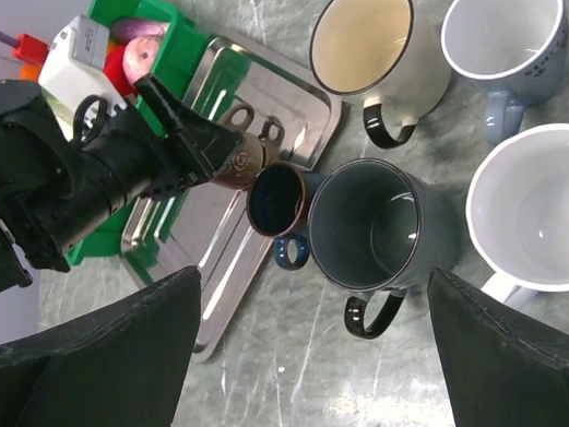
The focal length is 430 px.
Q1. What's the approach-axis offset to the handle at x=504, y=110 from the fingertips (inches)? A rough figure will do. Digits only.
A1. 6

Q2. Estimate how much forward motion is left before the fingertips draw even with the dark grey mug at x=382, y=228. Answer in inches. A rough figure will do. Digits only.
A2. 6

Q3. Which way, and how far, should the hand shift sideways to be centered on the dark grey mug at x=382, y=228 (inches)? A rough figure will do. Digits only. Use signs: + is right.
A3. 2

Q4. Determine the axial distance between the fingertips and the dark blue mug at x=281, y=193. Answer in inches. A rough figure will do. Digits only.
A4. 7

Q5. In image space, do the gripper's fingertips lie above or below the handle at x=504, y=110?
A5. below

